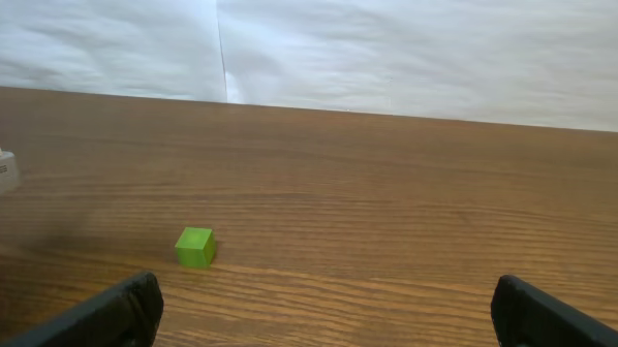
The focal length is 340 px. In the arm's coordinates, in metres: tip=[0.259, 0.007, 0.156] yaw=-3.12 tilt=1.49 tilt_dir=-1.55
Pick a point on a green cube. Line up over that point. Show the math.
Green cube: pixel (195, 248)
Spot straight below the gripper: below the image
Error right in the image: about -0.117 m
Error up in the image: about 0.161 m
Image right, in the arm's axes = (cos(yaw), sin(yaw)) = (cos(-3.12), sin(-3.12)) = (-1.000, -0.022)
Image up, in the arm's axes = (-sin(yaw), cos(yaw)) = (0.022, -1.000)
Move = error right * image right + error up * image up = -0.117 * (-1.000, -0.022) + 0.161 * (0.022, -1.000) = (0.121, -0.158) m
New position = tip + move = (0.259, 0.007) + (0.121, -0.158) = (0.380, -0.151) m
Length of the move = sqrt(0.121^2 + (-0.158)^2) = 0.199 m
Already lined up (within 0.02 m)? 0.199 >= 0.02, so no
